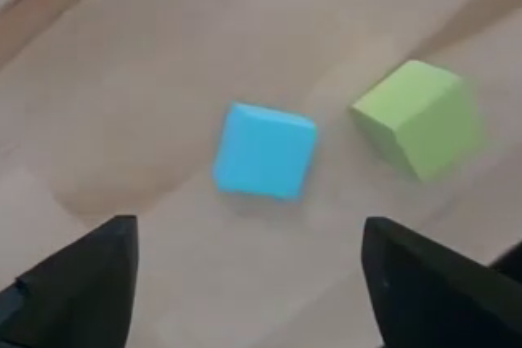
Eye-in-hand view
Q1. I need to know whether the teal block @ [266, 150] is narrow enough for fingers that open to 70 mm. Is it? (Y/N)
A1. Y

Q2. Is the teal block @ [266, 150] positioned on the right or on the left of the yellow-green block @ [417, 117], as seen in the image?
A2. Left

